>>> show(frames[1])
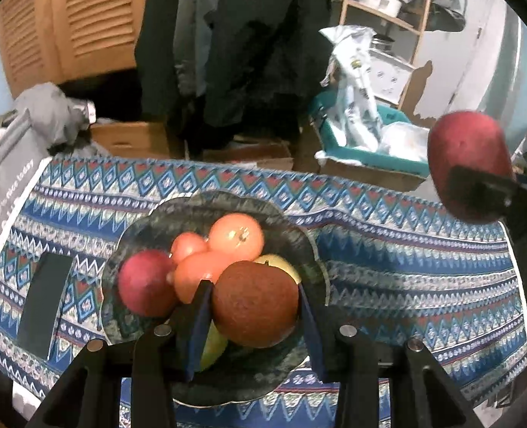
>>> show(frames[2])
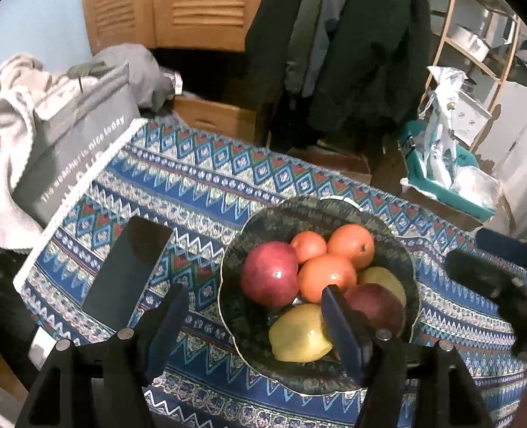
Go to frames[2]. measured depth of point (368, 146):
785 millimetres
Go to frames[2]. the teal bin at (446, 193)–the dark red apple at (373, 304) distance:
500 millimetres
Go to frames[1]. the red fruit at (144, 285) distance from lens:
198 millimetres
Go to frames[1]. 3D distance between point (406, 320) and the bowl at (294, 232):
210 millimetres
